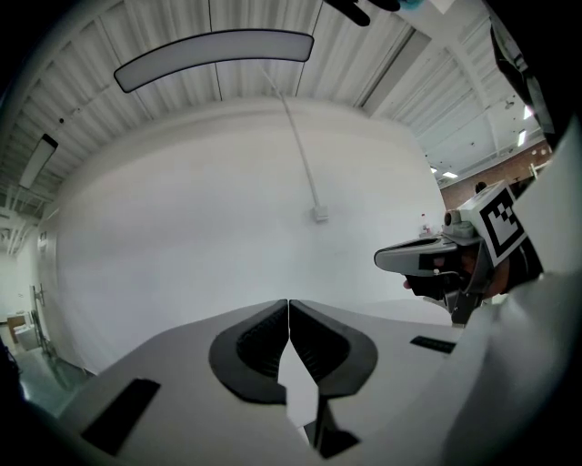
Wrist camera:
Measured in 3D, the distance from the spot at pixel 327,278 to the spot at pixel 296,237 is 12 inches.
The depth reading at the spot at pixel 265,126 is 33 inches.
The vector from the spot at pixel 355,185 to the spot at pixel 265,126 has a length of 30 inches.
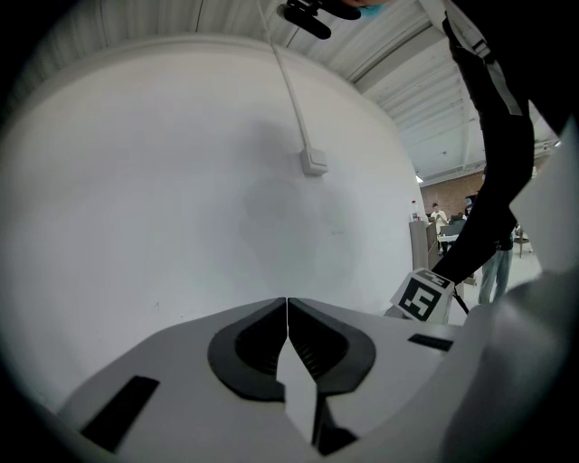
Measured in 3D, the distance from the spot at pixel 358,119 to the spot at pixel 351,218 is 30 inches.
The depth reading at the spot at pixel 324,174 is 19 inches.
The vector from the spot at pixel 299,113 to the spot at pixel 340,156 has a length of 10 inches.
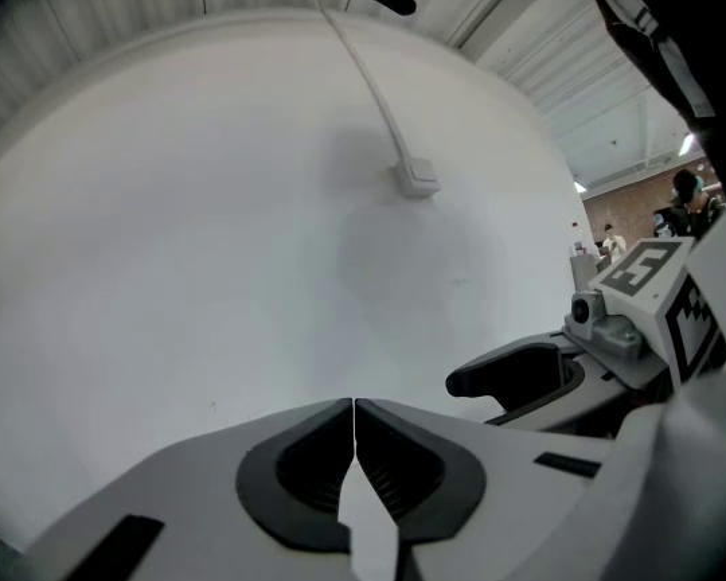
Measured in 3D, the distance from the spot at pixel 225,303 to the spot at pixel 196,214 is 7 inches.
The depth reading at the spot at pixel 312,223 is 14 inches.
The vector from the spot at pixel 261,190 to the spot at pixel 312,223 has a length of 5 inches.
